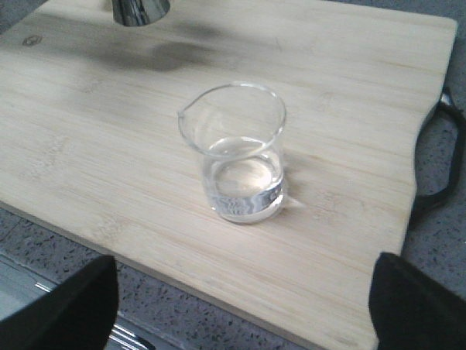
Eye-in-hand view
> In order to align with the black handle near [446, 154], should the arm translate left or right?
For the black handle near [446, 154], it's right.
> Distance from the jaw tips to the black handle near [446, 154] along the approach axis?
13.4 cm in the pointing direction.
